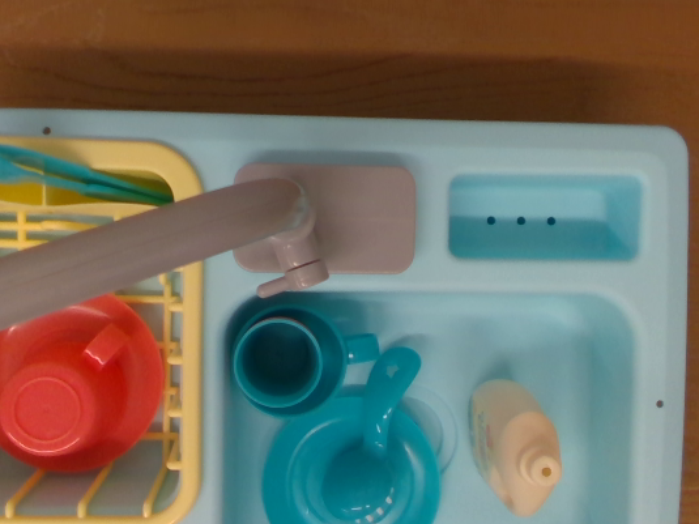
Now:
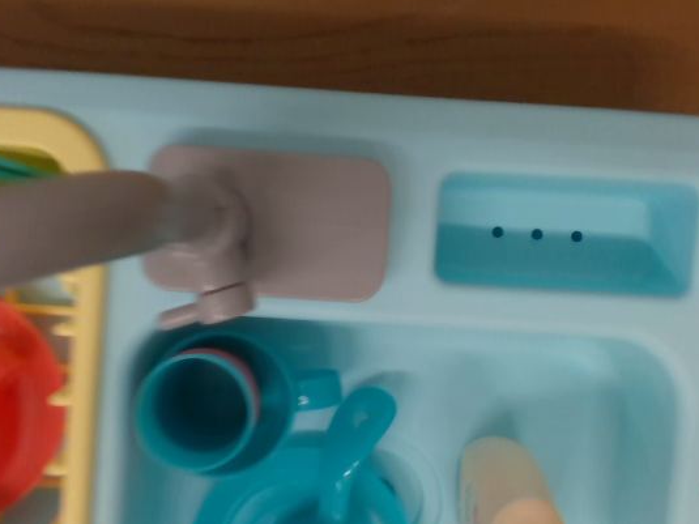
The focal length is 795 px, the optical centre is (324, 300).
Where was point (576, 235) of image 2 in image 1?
[551, 220]
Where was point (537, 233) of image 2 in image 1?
[521, 220]
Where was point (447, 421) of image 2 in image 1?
[458, 370]
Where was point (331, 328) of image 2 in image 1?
[366, 303]
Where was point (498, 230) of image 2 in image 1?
[491, 219]
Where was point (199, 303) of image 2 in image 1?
[287, 276]
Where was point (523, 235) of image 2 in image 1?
[510, 222]
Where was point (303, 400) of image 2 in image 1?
[351, 356]
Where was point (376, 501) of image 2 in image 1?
[408, 434]
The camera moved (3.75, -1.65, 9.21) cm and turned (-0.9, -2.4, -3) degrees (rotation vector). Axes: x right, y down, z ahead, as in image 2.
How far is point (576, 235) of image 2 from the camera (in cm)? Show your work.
Same point in image 1: (551, 220)
Lens distortion: small
Corrected for the turn = (551, 220) rotated by (0.9, 2.4, 3) degrees = (592, 219)
Shift in x = 592 - 576 = 16 px
Pixels from centre = 592 - 324 = 268 px
Depth = (focal length × move right - pixels from centre × move ahead) / shift = (795 × 3.75 - 268 × 9.21) / 16 = (2981.25 - 2468.28) / 16 = 512.97 / 16 = 32.1 cm
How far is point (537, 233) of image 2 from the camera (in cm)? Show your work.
Same point in image 1: (521, 220)
Lens distortion: small
Corrected for the turn = (521, 220) rotated by (0.9, 2.4, 3) degrees = (561, 218)
Shift in x = 561 - 537 = 24 px
Pixels from centre = 561 - 324 = 237 px
Depth = (focal length × move right - pixels from centre × move ahead) / shift = (795 × 3.75 - 237 × 9.21) / 24 = (2981.25 - 2182.77) / 24 = 798.48 / 24 = 33.3 cm
